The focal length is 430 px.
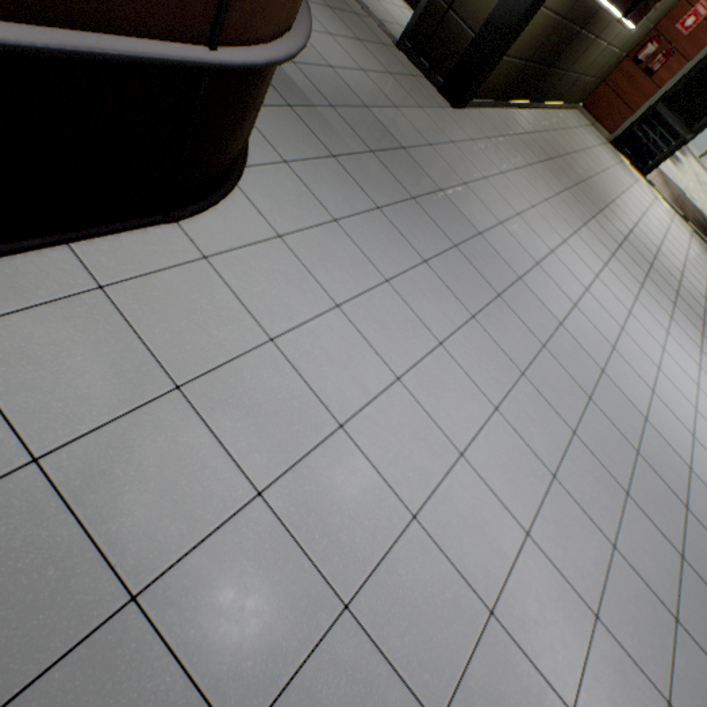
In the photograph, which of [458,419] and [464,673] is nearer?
[464,673]

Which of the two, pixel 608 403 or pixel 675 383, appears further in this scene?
pixel 675 383

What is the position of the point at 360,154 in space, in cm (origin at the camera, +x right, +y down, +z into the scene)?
(4, -150, 338)

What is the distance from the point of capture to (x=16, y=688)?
0.96 metres

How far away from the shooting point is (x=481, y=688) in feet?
5.24

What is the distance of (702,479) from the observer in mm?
3529

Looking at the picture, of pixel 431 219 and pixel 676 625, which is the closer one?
pixel 676 625

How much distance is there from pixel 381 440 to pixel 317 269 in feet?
3.29

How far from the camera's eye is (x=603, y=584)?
2.26 meters

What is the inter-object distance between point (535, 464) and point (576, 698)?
1.08 meters

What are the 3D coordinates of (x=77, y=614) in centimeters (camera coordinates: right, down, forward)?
(-74, 70, 109)

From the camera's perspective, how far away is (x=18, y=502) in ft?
3.78

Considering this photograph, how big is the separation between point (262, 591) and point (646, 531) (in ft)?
8.30

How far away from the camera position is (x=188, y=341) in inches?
67.7

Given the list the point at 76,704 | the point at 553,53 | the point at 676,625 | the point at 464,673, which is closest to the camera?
the point at 76,704

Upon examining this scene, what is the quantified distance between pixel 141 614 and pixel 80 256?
51.8 inches

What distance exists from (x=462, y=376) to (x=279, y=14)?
1902 mm

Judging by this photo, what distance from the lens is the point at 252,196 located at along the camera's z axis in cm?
242

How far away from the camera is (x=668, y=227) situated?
8.19 meters

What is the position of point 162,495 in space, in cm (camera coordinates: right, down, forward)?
(-63, 47, 136)

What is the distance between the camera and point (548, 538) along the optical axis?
7.30ft

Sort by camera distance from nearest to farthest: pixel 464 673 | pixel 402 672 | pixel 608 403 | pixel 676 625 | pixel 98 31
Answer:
pixel 98 31
pixel 402 672
pixel 464 673
pixel 676 625
pixel 608 403

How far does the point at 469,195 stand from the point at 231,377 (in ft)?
10.5
